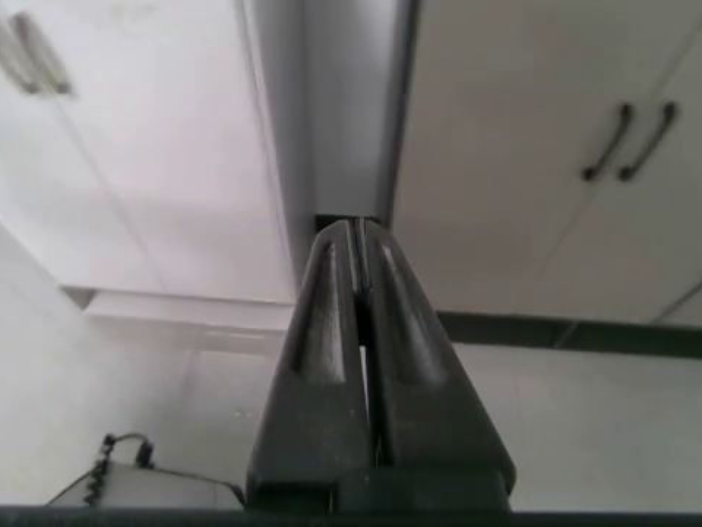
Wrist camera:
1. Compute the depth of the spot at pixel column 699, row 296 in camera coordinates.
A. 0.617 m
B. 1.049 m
B
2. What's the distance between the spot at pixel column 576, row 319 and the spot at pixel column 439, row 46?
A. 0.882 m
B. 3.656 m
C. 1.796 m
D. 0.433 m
A
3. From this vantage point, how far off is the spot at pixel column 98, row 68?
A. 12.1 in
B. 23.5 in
B
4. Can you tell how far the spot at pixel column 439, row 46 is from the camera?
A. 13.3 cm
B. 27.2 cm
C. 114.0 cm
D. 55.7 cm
D
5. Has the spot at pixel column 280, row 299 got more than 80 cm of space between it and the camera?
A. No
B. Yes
B
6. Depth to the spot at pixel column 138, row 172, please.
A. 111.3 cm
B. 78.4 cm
B
